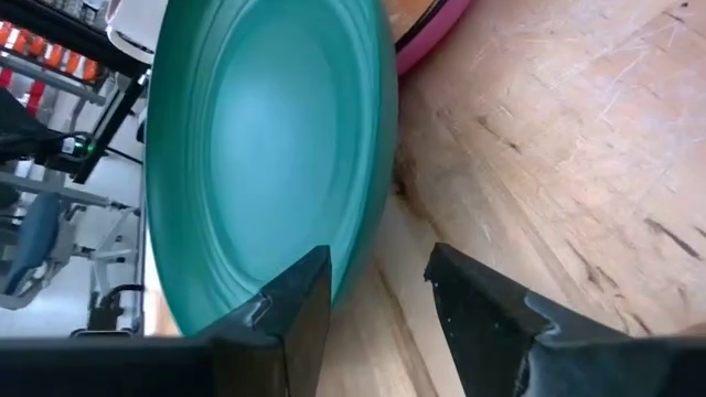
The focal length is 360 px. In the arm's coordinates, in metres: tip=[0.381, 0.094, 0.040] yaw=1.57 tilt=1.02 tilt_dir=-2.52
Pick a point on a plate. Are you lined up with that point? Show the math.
Plate: at (273, 114)
Spot straight below the gripper: (461, 278)
Gap right in the image ≈ -0.083 m
Gap up in the image ≈ 0.097 m
Image right, in the arm's axes = (cos(yaw), sin(yaw)) = (cos(1.57), sin(1.57)) = (0.001, 1.000)
Image up, in the arm's axes = (-sin(yaw), cos(yaw)) = (-1.000, 0.001)
Move = gap right × image right + gap up × image up = -0.083 × (0.001, 1.000) + 0.097 × (-1.000, 0.001) = (-0.097, -0.083) m
Goal = tip + move = (0.381, 0.094) + (-0.097, -0.083) = (0.284, 0.011) m
Length of the move = √((-0.097)² + (-0.083)²) = 0.128 m
Lined up (within 0.02 m)? 0.128 ≥ 0.02, so no
